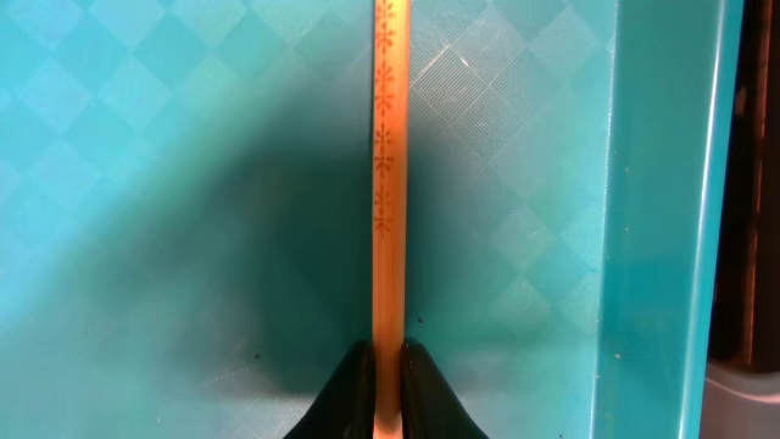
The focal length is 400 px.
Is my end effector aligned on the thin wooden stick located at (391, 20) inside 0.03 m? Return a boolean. False
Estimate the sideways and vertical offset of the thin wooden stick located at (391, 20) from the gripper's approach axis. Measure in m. right 0.001, up 0.075
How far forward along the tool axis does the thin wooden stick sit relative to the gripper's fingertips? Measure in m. 0.025
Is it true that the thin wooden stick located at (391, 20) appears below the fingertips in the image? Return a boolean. False
